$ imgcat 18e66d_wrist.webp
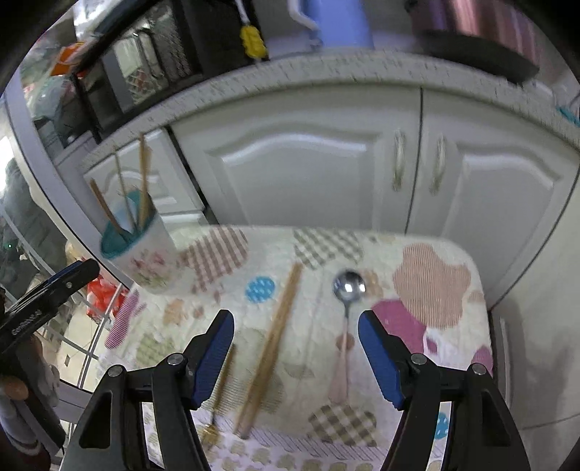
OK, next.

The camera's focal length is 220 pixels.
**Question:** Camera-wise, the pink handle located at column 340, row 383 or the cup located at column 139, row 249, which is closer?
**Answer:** the pink handle

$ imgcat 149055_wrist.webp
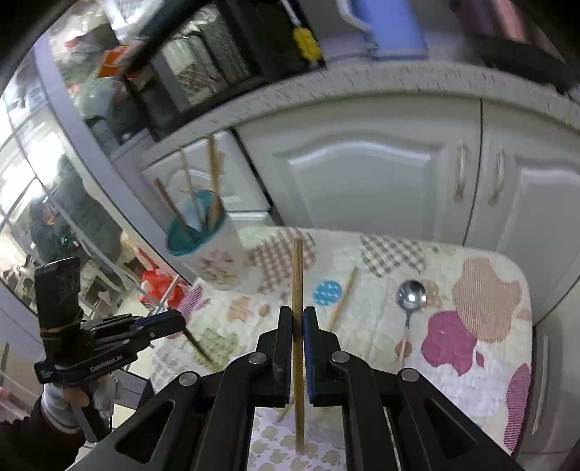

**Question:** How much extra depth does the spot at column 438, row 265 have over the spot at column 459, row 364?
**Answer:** around 9 cm

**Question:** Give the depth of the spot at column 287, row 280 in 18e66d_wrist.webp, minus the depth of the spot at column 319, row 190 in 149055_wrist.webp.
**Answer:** -14 cm

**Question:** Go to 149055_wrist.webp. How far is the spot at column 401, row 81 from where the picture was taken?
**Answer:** around 19 cm

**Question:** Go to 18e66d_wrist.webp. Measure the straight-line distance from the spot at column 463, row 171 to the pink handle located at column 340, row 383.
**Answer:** around 38 cm

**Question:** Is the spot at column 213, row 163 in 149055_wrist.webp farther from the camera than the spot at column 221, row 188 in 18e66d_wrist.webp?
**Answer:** no

